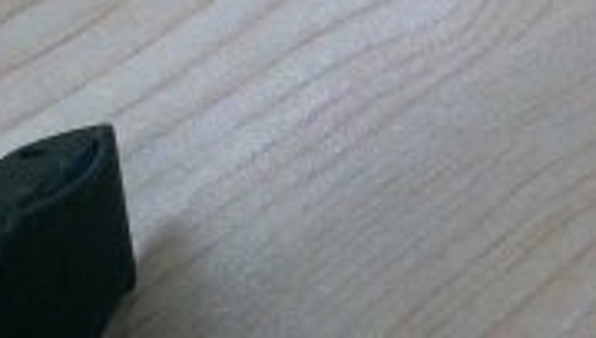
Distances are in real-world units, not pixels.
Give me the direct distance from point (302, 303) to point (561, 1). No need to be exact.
0.06 metres
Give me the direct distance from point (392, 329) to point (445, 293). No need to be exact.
0.01 metres
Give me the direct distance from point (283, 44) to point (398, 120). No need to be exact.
0.02 metres
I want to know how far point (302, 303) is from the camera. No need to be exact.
0.10 metres
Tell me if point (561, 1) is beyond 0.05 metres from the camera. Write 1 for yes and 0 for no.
1
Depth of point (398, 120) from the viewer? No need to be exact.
0.11 metres
